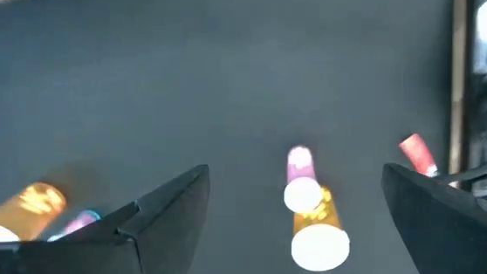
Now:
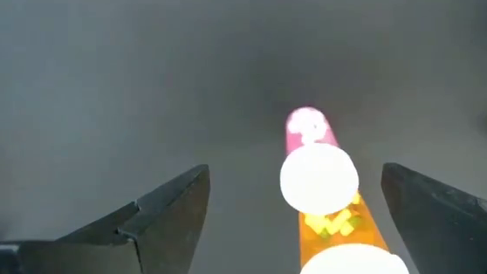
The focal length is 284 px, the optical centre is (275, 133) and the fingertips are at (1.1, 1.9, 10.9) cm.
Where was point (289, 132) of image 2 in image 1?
[288, 163]
